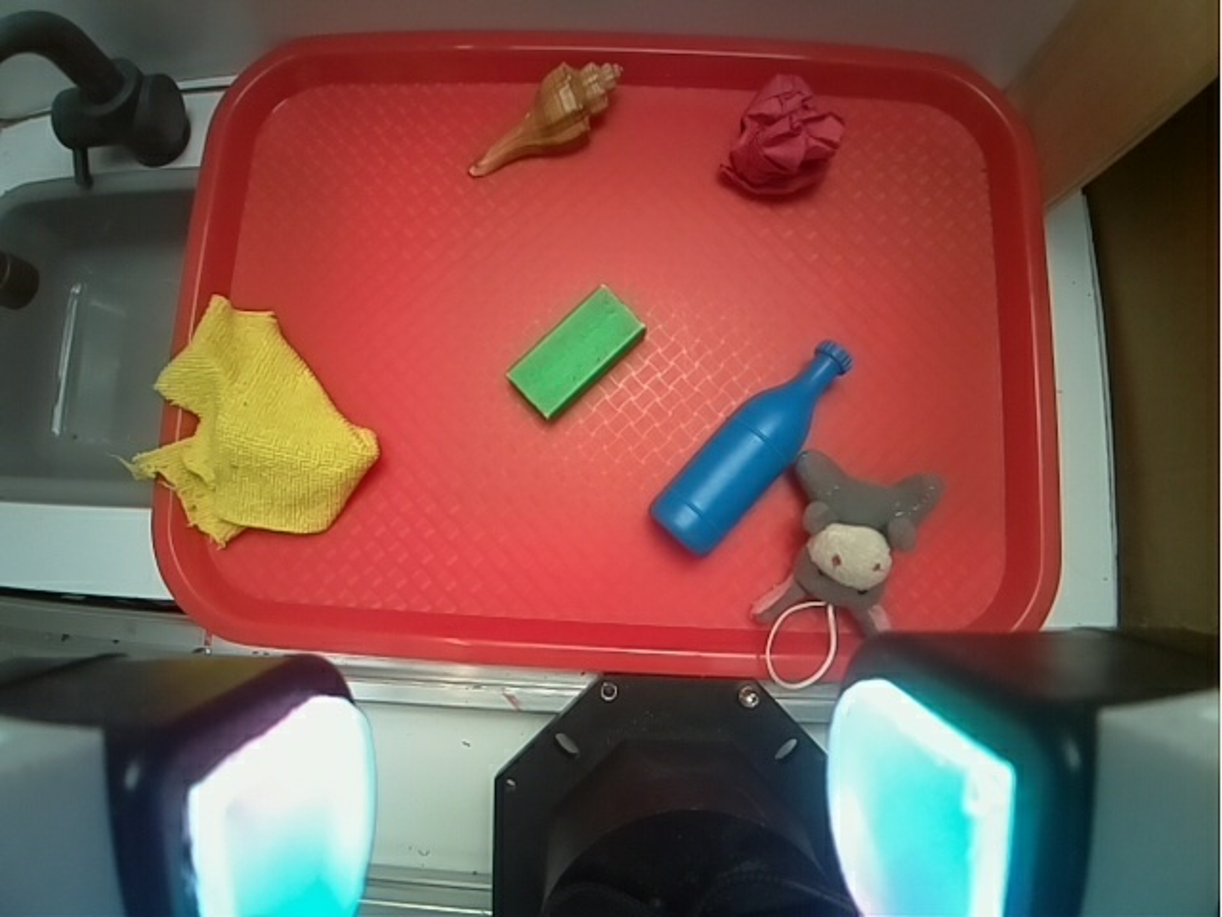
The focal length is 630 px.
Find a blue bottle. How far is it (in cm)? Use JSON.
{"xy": [757, 444], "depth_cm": 26.3}
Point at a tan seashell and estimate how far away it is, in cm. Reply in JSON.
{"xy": [569, 96], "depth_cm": 28.7}
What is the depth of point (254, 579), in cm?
28.3
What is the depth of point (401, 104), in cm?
30.7
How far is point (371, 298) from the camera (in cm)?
29.5
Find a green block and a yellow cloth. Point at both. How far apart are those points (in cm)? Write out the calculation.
Green block: at (600, 329), depth ≈ 28.2 cm
Yellow cloth: at (273, 459), depth ≈ 27.2 cm
Gap across the image ≈ 15.4 cm
Depth gap = 28.2 - 27.2 = 1.0 cm
Total distance = √(gap across the image² + depth gap²) = √(15.4² + 1.0²) = 15.4 cm
